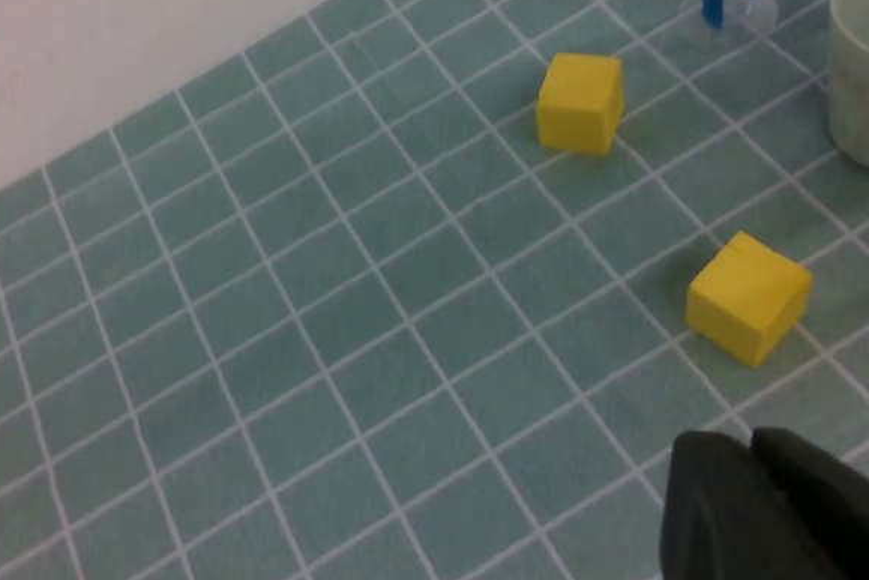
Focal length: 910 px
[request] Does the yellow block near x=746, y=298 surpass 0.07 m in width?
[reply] no
